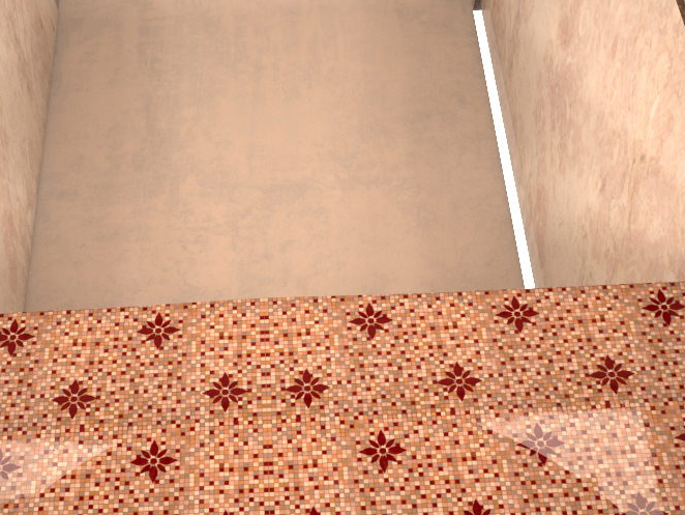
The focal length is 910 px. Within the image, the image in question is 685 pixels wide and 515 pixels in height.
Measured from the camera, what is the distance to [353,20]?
879 centimetres

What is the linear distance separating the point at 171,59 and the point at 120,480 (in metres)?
5.97

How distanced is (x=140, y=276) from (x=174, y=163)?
3.78ft

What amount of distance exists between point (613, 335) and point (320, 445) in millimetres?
1204

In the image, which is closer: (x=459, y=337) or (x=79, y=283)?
(x=459, y=337)

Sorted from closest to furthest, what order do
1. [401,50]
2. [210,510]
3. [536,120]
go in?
[210,510] < [536,120] < [401,50]

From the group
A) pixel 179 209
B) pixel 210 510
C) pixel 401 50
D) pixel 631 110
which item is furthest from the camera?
pixel 401 50

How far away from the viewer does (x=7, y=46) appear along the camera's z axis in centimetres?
706

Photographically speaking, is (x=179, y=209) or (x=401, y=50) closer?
(x=179, y=209)

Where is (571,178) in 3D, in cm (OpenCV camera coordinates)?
(151, -51, 621)

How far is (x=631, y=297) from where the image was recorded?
143 inches

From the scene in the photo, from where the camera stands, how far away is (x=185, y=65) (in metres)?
8.44

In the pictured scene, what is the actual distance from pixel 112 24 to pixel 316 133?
234 cm

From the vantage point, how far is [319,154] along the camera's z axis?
25.9 feet

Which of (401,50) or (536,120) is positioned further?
(401,50)

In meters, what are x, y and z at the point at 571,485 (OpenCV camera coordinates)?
(0.80, 0.80, 3.19)

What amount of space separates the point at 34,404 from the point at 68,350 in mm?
249

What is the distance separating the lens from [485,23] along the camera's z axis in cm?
870

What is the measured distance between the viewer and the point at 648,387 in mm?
3411

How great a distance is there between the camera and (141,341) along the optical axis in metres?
3.47

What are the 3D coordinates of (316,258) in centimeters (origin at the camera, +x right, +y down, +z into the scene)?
(-21, 1, 729)

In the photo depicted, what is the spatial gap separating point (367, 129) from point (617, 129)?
9.95ft

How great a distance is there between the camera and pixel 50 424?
3267mm
